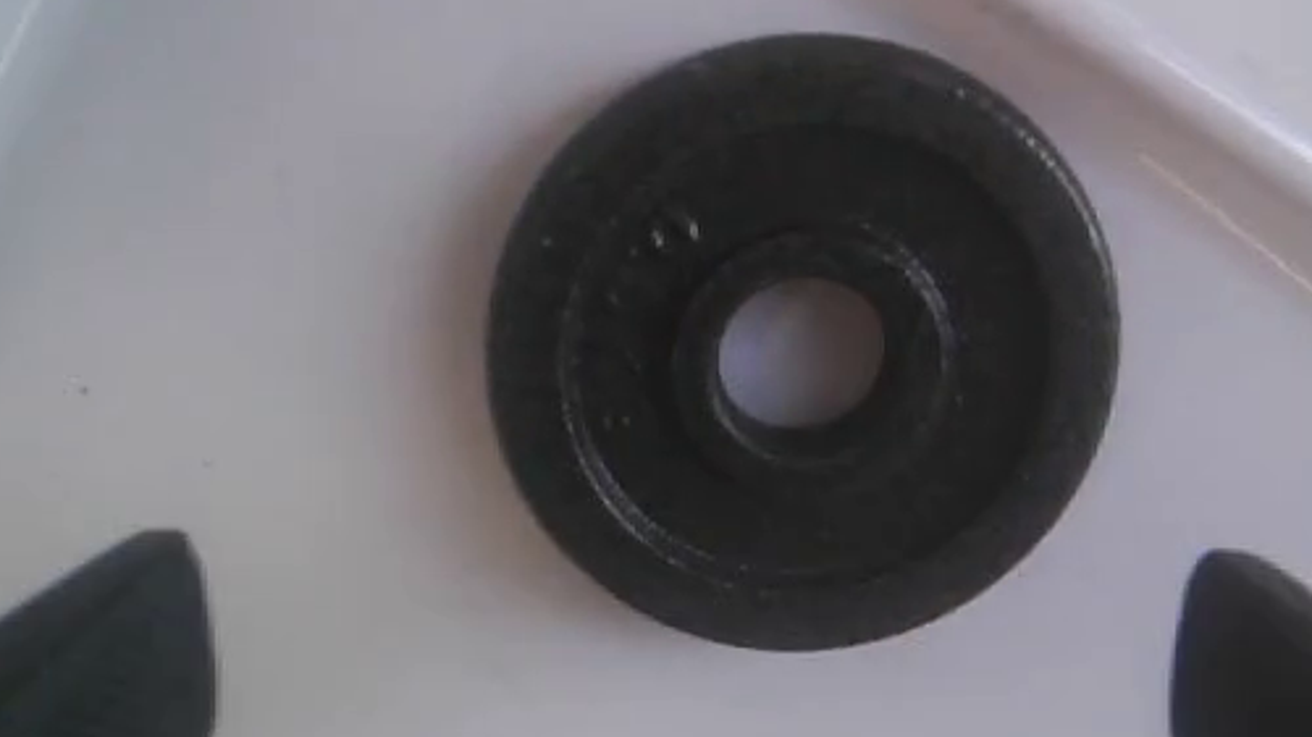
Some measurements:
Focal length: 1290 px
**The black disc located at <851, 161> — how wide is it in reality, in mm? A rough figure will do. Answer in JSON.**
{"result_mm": 95}

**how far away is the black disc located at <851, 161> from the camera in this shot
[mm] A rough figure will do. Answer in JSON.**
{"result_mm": 190}

